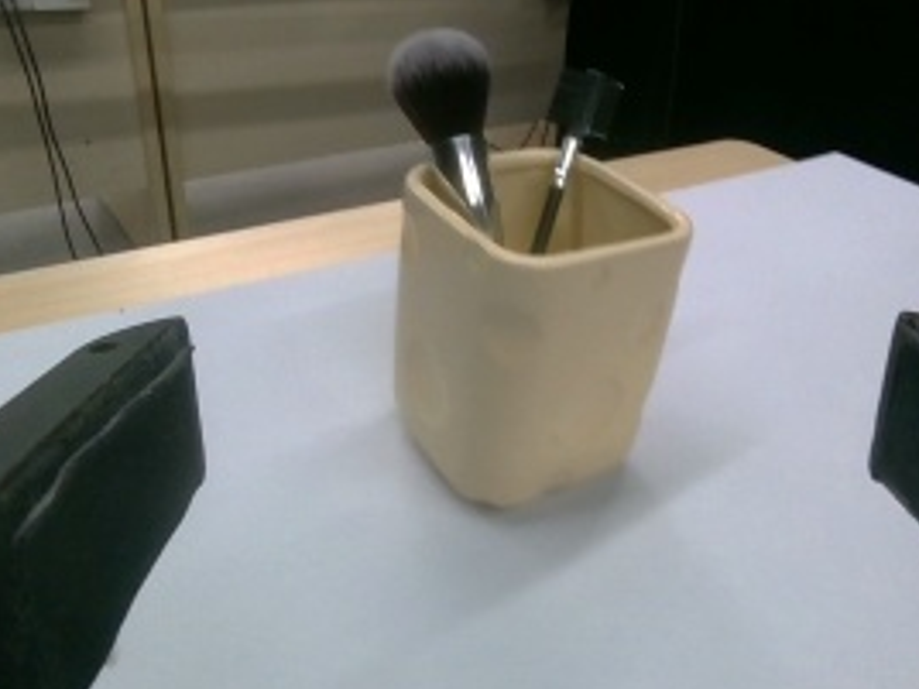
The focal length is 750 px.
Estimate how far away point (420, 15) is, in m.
1.633
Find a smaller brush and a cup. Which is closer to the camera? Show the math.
Smaller brush: pixel (584, 111), depth ≈ 28.6 cm
Cup: pixel (533, 351), depth ≈ 23.0 cm
Depths: 23.0 < 28.6
Closer: cup
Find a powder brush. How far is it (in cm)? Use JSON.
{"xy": [447, 94], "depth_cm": 24.5}
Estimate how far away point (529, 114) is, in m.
2.000
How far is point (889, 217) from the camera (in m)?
0.549
